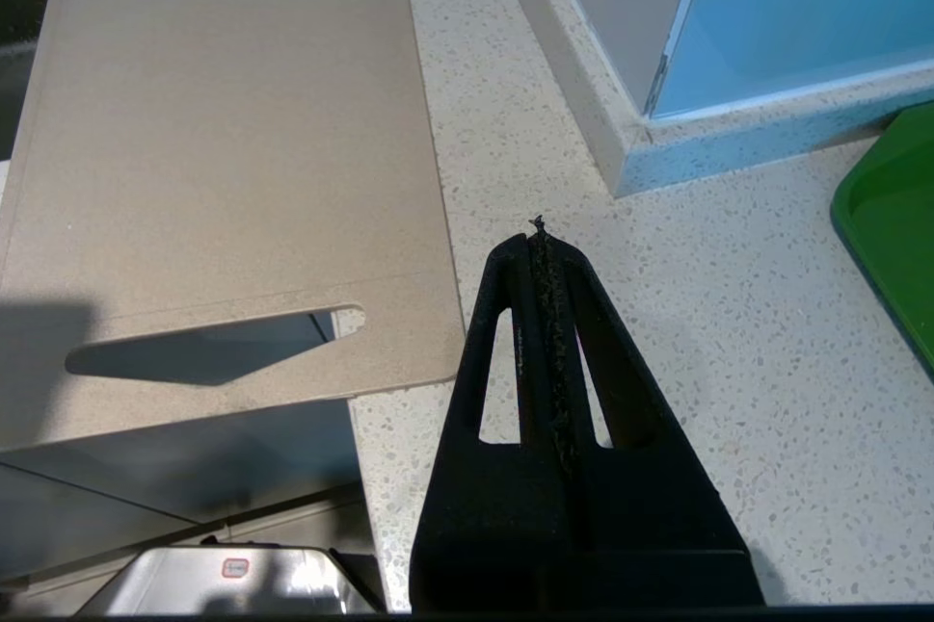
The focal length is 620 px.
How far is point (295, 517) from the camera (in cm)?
116.0
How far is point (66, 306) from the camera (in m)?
0.336
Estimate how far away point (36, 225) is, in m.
0.361
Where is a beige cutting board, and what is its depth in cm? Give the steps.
Position in the image: (224, 194)
Opposite edges: (1, 206), (430, 138)
Span in pixels = √((430 − 1)² + (206 − 138)²) = 434 px
Physical span ≈ 26.0 cm
Distance = focal length × physical span / span in pixels = 620 × 26.0 / 434 = 37.1 cm
